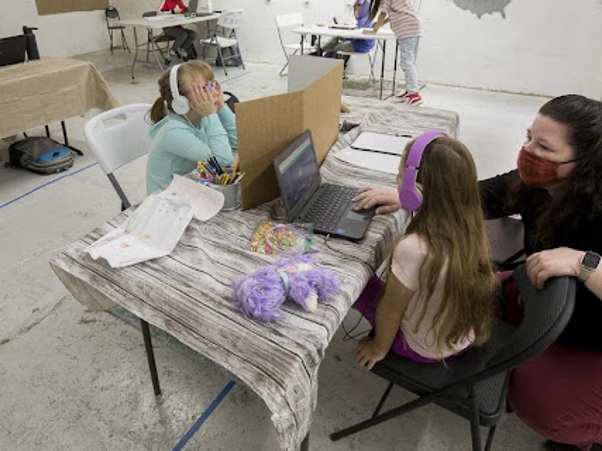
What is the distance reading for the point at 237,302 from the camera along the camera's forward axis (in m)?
1.08

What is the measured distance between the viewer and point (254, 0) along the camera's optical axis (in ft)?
21.4

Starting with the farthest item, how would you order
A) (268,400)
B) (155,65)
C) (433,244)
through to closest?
(155,65), (433,244), (268,400)

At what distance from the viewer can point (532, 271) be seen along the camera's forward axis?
1131 mm

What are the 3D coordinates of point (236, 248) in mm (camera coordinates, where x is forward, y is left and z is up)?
(1261, 192, -65)

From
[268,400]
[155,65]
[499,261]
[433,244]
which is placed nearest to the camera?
[268,400]

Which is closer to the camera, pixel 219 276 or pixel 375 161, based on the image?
pixel 219 276

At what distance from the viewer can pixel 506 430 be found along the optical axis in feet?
5.44

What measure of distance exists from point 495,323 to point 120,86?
5.56 m

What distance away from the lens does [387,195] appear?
4.78 feet

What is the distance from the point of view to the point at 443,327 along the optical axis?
117cm

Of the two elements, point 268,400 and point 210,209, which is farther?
point 210,209

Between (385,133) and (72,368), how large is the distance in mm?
1712

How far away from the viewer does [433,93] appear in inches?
216

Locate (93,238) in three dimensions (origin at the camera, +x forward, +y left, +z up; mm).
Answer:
(1291, 634, -40)

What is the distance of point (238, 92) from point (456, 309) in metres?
4.83

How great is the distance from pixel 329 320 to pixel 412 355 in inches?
15.8

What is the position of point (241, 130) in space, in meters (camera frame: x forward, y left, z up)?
(1.28, 0.18, 0.29)

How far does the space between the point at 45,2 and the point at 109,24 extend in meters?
1.19

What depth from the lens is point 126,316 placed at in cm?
204

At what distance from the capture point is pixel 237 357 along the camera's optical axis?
0.96 meters

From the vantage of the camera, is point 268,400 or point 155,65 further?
point 155,65

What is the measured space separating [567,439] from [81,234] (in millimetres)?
2567
